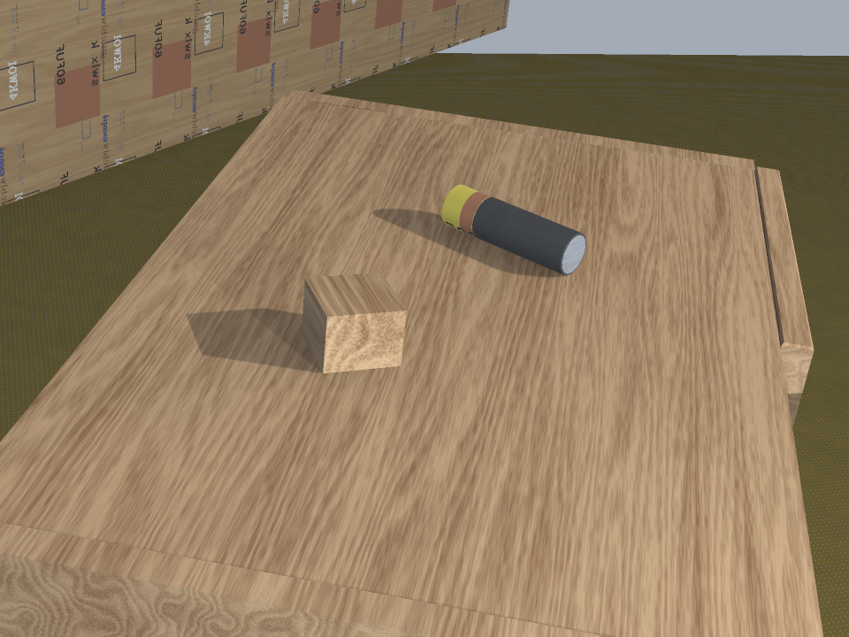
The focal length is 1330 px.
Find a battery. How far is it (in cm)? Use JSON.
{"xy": [514, 229], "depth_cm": 61.7}
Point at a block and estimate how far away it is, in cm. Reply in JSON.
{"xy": [353, 322], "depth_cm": 51.2}
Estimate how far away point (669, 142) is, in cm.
467.3
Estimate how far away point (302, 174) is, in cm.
68.8
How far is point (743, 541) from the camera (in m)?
0.451
